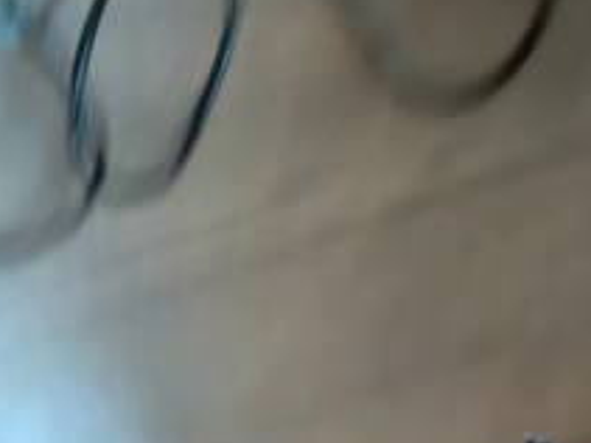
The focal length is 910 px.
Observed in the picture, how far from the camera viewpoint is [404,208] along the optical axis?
462mm

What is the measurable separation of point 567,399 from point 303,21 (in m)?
0.275

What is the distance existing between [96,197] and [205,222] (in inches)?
2.12

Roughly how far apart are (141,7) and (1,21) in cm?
5.9

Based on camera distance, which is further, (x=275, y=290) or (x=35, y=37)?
(x=275, y=290)

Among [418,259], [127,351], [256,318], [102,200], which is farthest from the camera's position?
[418,259]

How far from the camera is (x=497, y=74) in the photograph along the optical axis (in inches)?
18.22

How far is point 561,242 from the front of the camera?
514 mm

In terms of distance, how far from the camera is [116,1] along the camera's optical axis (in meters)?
0.362

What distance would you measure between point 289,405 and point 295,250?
0.082 m

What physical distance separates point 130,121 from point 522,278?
0.234m

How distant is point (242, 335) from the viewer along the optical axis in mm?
441

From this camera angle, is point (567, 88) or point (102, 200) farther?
point (567, 88)

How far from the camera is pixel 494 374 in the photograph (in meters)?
0.522

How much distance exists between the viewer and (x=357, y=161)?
0.441 m

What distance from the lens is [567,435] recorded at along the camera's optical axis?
22.11 inches

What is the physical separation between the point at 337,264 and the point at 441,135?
0.078m

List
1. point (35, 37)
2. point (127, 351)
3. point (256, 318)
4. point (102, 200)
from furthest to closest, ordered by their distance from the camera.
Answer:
1. point (256, 318)
2. point (127, 351)
3. point (102, 200)
4. point (35, 37)

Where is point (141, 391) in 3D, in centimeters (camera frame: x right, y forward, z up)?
(-7.2, 42.5, -7.9)

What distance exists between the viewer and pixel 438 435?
1.700 ft

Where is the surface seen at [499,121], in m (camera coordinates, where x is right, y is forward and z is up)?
(0.095, 0.472, 0.049)

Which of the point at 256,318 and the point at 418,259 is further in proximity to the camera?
the point at 418,259

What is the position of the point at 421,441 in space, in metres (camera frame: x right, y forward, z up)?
(0.062, 0.513, -0.115)
